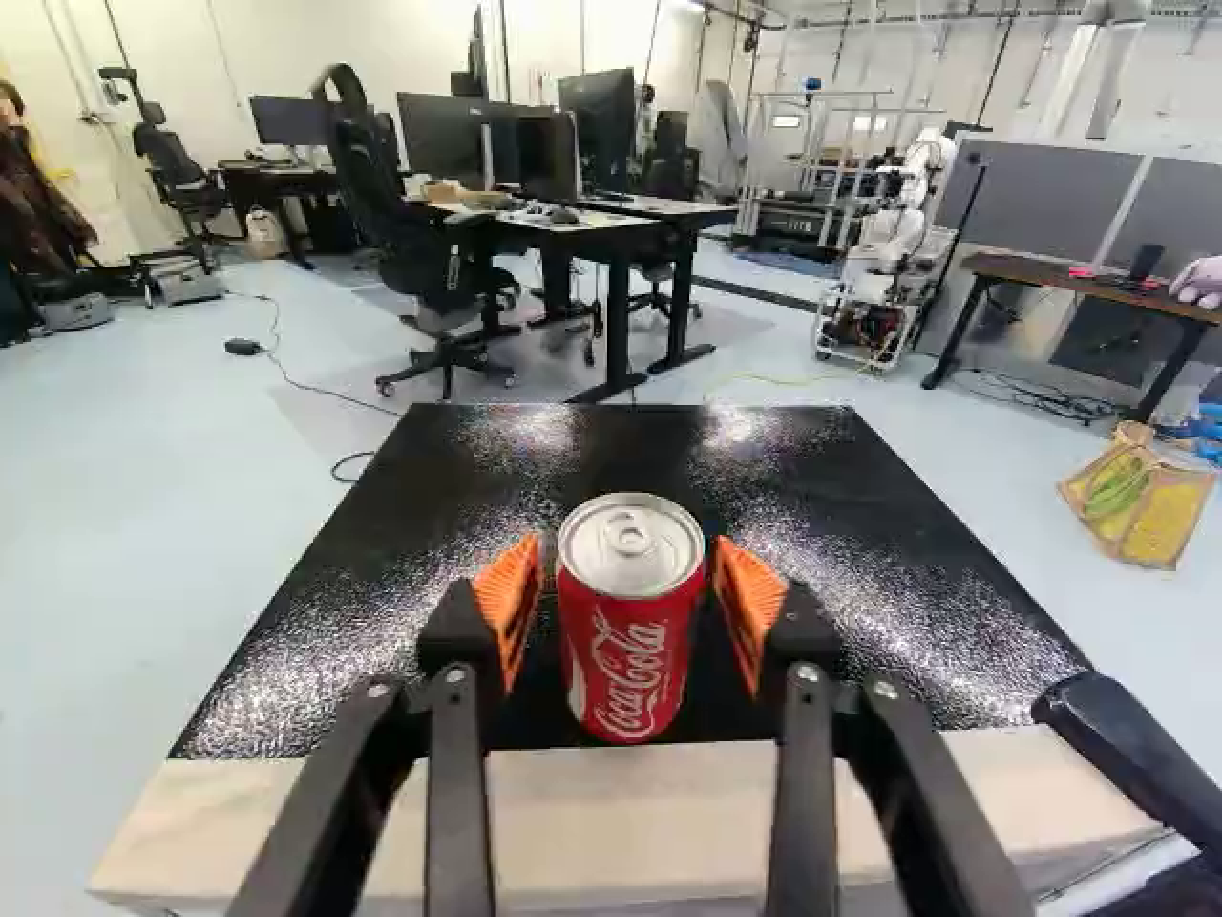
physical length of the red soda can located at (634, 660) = 0.11m
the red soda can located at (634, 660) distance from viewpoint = 0.17m
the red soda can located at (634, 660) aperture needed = 0.05m
